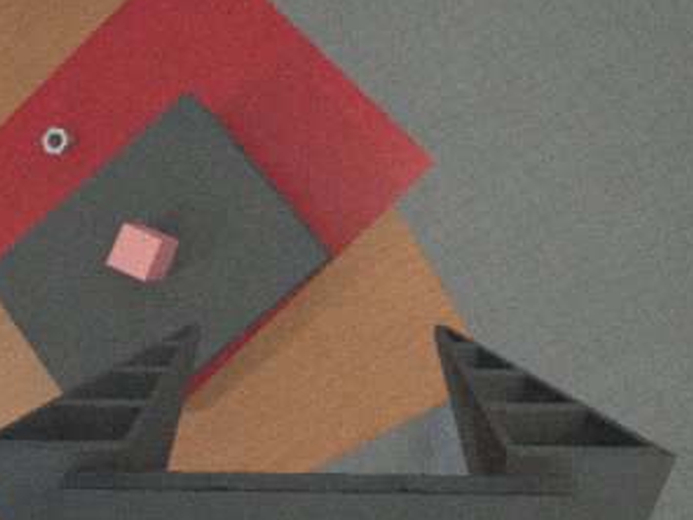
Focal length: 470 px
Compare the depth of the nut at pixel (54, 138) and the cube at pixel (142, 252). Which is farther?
The nut.
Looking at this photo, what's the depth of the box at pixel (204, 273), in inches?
About 15.5 inches.
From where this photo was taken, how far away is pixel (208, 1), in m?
About 0.461 meters.
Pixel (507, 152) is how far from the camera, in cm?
About 118.5 centimeters.
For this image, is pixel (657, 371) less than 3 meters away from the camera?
Yes.
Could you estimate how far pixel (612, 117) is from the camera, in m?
About 1.173 meters.
